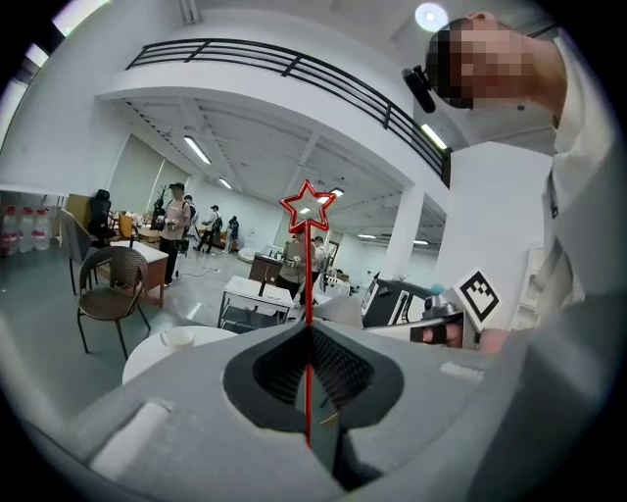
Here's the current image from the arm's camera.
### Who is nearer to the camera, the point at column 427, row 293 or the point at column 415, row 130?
the point at column 427, row 293

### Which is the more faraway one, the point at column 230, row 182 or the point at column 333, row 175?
the point at column 230, row 182

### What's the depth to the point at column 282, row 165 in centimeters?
308 centimeters

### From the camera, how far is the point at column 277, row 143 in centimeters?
228 centimeters

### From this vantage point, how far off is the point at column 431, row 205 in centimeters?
200 centimeters

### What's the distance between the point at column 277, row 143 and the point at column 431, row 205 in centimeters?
286 centimeters

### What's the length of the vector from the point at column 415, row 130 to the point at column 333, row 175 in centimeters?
180 centimeters

